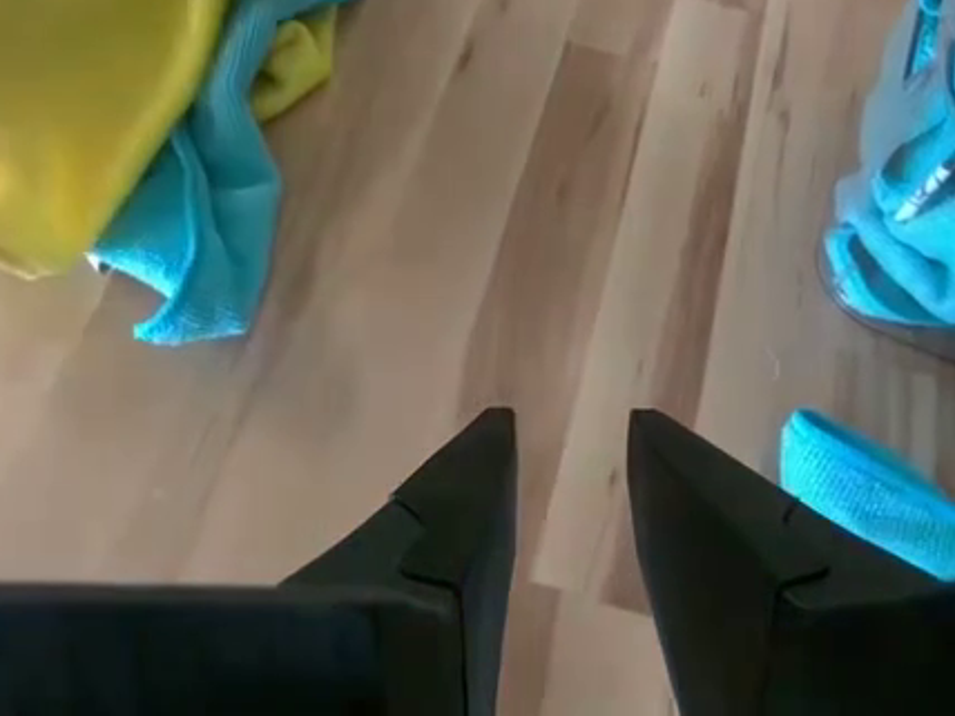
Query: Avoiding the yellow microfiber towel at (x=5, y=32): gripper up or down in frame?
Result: Down.
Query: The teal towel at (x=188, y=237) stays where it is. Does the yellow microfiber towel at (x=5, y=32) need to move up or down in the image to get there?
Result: Down.
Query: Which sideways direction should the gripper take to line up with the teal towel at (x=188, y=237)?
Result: Left.
